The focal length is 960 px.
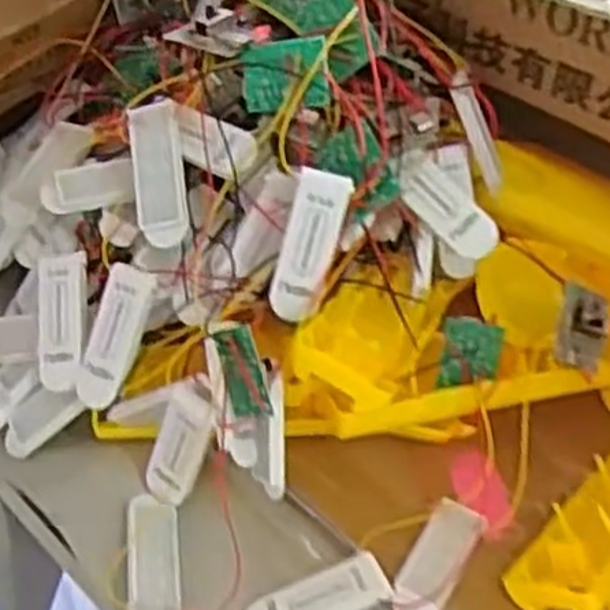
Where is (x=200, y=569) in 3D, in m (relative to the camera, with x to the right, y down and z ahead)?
(-0.042, 0.106, 0.379)

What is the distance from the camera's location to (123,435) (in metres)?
0.408

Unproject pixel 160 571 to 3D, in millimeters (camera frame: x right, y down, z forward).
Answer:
(-57, 105, 375)

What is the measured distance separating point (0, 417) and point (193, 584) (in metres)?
0.110

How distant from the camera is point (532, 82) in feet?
1.447

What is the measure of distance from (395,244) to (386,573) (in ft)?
0.456

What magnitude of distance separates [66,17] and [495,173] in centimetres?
21.9

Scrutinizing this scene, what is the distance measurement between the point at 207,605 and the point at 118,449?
80mm

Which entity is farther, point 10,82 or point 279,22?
point 10,82

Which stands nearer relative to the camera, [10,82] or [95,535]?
[95,535]

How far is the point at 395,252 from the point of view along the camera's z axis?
1.384ft

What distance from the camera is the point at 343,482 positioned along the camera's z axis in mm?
421

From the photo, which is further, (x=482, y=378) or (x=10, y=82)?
(x=10, y=82)

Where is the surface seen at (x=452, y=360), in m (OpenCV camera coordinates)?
(0.062, 0.024, 0.409)

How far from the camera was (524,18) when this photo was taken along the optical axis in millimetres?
423

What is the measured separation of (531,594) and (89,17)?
33.8 centimetres

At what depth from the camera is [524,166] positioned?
462mm

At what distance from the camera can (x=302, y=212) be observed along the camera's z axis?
1.218ft

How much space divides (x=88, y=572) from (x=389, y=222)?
192mm

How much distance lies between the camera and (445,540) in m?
0.394

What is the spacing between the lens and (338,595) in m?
0.373
